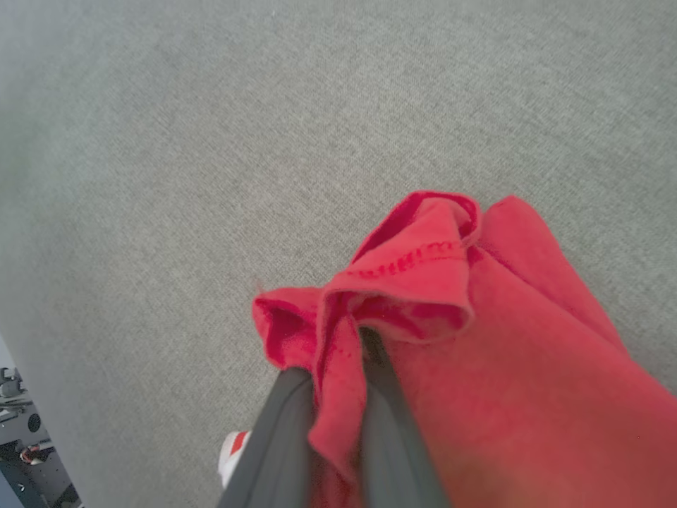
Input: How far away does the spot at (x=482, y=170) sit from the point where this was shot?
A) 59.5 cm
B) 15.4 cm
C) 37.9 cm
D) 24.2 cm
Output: B
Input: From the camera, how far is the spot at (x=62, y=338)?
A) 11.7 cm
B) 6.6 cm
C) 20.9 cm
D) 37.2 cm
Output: C
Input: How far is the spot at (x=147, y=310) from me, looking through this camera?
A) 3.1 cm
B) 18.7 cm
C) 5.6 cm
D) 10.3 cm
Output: B
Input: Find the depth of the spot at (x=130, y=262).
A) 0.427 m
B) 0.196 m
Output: B
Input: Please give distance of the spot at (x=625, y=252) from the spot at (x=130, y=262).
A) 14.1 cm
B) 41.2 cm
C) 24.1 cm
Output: C
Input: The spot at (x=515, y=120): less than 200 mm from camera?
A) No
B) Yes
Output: B
